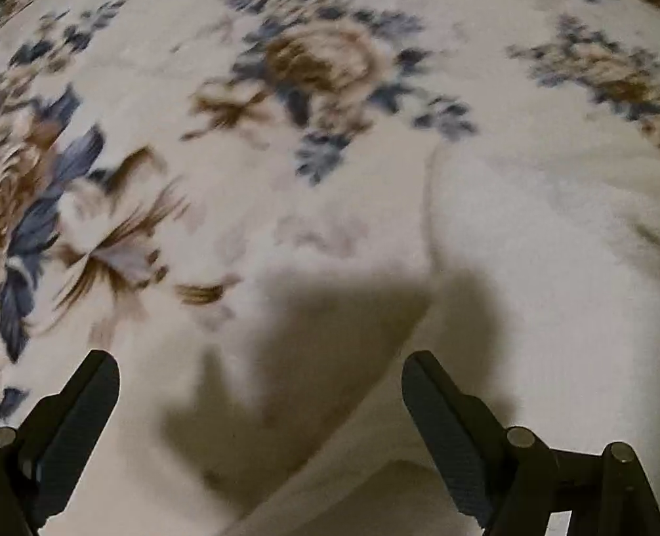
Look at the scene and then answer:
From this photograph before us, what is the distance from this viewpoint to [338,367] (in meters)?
0.184

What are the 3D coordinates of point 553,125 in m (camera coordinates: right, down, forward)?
(0.175, -0.101, 0.257)

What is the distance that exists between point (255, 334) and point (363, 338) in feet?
0.168

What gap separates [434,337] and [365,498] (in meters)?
0.084

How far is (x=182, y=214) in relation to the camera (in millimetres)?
208

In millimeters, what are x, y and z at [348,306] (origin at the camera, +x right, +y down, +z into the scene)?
(9, 19, 195)

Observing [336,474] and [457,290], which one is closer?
[336,474]

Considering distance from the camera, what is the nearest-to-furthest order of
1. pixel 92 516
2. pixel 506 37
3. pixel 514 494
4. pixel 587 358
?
pixel 514 494 < pixel 92 516 < pixel 587 358 < pixel 506 37

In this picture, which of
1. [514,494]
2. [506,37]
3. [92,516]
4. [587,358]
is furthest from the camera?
[506,37]

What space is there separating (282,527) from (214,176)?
0.189 m

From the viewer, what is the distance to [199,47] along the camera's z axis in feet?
0.866

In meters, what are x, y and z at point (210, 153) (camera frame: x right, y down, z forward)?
(-0.070, -0.068, 0.224)

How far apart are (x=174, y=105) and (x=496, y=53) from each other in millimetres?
266

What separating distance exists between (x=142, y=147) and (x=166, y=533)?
0.731 feet

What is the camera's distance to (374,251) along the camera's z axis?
0.677 feet

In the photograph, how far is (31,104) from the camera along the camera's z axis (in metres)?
0.240

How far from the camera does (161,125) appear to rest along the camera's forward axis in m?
0.232

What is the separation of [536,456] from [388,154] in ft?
0.634

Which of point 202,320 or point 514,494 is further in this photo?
point 202,320

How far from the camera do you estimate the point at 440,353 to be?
190 mm

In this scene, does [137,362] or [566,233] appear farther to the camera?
[566,233]

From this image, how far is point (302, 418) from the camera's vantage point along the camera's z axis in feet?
0.569

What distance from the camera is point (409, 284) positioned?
7.93 inches
